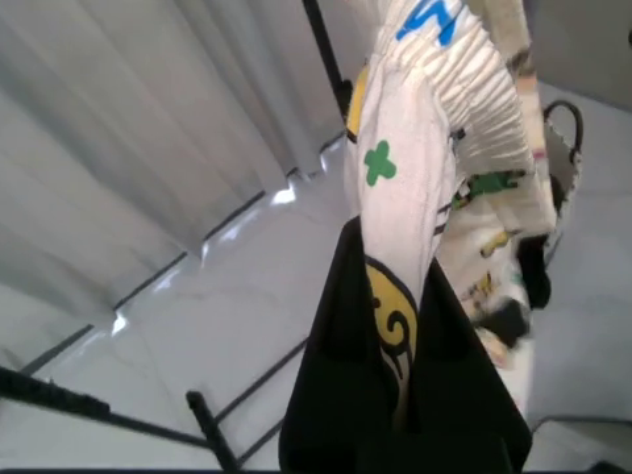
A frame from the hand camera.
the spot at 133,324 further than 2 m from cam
no
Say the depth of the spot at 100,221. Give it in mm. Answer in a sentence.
From the lens, the spot at 100,221 is about 1407 mm away.
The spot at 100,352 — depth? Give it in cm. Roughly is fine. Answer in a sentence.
The estimated depth of the spot at 100,352 from the camera is 153 cm.
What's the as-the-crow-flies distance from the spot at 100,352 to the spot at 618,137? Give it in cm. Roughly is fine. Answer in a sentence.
The distance separating the spot at 100,352 and the spot at 618,137 is roughly 191 cm.
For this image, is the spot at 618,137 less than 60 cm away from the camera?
no
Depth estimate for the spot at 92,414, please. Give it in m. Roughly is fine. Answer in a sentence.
The depth of the spot at 92,414 is 0.81 m.
